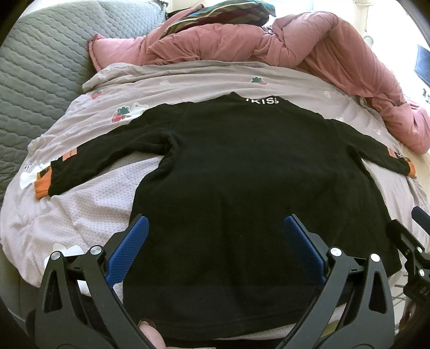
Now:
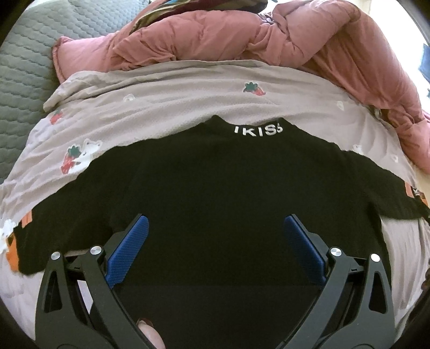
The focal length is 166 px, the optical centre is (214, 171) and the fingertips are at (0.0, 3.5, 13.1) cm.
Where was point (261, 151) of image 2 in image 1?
[264, 112]
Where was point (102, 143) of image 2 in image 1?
[148, 106]
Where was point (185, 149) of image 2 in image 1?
[214, 107]
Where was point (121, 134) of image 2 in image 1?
[164, 101]
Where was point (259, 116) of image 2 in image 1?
[262, 95]
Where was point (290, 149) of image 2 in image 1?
[285, 114]
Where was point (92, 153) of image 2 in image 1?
[141, 110]
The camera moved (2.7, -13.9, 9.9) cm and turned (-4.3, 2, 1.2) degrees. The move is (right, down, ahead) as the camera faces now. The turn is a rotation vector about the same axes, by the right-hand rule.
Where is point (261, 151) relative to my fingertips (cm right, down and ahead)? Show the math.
Match in image 1: (264, 112)
Lens distortion: too large to triangulate
Estimated depth ≈ 24.9 cm
Right of the camera ≈ 7.3 cm
Down from the camera ≈ -3.2 cm
From the fingertips = (right, down, depth) - fingertips = (7.3, -3.2, 24.9) - (0.0, 3.5, 13.1) = (7.3, -6.7, 11.8) cm
Is that point where the fingertips would close? no
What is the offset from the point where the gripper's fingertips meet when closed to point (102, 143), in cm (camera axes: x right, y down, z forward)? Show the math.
Match in image 1: (148, 106)
Lens distortion: too large to triangulate
Estimated depth ≈ 25.8 cm
Right of the camera ≈ -21.2 cm
Down from the camera ≈ -5.3 cm
From the fingertips = (right, down, depth) - fingertips = (-21.2, -5.3, 25.8) - (0.0, 3.5, 13.1) = (-21.2, -8.8, 12.7) cm
Is that point where the fingertips would close? no
